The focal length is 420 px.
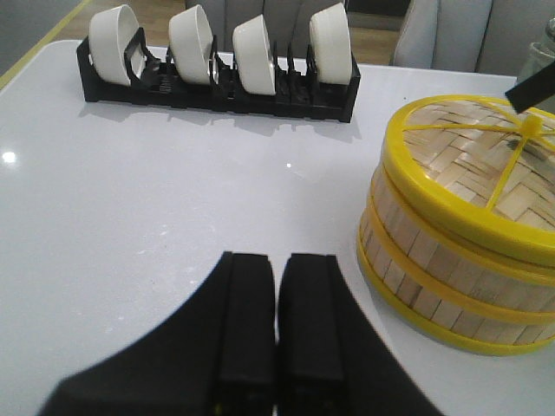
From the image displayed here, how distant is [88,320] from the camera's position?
0.365 metres

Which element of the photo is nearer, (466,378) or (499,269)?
(499,269)

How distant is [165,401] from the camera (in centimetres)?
6.1

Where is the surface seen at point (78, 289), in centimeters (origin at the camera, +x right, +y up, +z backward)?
(-18.0, -9.1, -38.7)

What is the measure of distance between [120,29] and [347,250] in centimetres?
44.0

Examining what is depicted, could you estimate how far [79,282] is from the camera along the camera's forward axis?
0.393 metres

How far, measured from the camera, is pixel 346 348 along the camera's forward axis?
0.081 m

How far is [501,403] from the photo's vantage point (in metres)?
0.348

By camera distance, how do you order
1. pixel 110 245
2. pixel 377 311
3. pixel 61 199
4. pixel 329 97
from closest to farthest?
pixel 377 311, pixel 110 245, pixel 61 199, pixel 329 97

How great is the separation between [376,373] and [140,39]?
0.691 meters

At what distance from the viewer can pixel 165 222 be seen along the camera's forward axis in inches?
18.18

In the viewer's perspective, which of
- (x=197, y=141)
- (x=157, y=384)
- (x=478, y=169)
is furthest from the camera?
(x=197, y=141)

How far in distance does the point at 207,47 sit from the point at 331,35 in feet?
0.627

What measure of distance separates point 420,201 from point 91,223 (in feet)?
1.082

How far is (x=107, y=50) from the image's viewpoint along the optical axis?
59.1 cm

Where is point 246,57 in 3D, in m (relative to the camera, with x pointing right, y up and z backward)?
(-0.045, 0.186, -0.605)

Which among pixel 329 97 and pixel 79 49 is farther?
pixel 329 97

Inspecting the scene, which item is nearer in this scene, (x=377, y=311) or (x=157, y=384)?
(x=157, y=384)

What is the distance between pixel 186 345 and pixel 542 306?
339mm

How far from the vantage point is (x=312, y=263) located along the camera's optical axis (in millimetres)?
111

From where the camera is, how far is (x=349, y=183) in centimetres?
55.2

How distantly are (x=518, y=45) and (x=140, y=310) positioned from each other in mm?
1005

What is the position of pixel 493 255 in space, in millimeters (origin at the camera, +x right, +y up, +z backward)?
(154, -47, -305)
